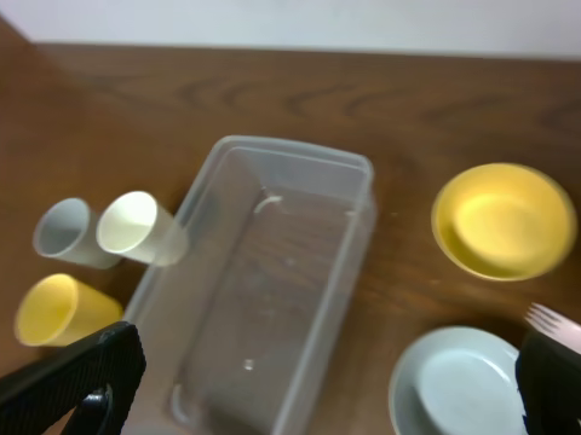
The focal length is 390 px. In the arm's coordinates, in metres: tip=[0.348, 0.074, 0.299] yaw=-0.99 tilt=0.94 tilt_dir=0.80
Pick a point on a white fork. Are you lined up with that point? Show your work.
White fork: at (547, 320)
Going straight down, the gripper lands at: (424, 404)
Gap right in the image ≈ 0.117 m
Gap up in the image ≈ 0.068 m
Image right, in the arm's axes = (cos(yaw), sin(yaw)) = (cos(-0.99), sin(-0.99)) = (0.549, -0.836)
Image up, in the arm's axes = (-sin(yaw), cos(yaw)) = (0.836, 0.549)
Move = gap right × image right + gap up × image up = 0.117 × (0.549, -0.836) + 0.068 × (0.836, 0.549) = (0.121, -0.060) m
Goal = tip + move = (0.348, 0.074) + (0.121, -0.060) = (0.469, 0.014) m
Distance to move = √(0.121² + (-0.060)²) = 0.135 m
Lined up (within 0.02 m)? 0.135 ≥ 0.02, so no
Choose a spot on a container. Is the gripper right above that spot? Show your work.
Container: at (235, 312)
Going straight down, the gripper lands at: (424, 404)
Gap right in the image ≈ -0.200 m
Gap up in the image ≈ 0.096 m
Image right, in the arm's axes = (cos(yaw), sin(yaw)) = (cos(-0.99), sin(-0.99)) = (0.549, -0.836)
Image up, in the arm's axes = (-sin(yaw), cos(yaw)) = (0.836, 0.549)
Move = gap right × image right + gap up × image up = -0.200 × (0.549, -0.836) + 0.096 × (0.836, 0.549) = (-0.030, 0.220) m
Goal = tip + move = (0.348, 0.074) + (-0.030, 0.220) = (0.318, 0.294) m
Distance to move = √((-0.030)² + 0.220²) = 0.222 m
Lined up (within 0.02 m)? 0.222 ≥ 0.02, so no
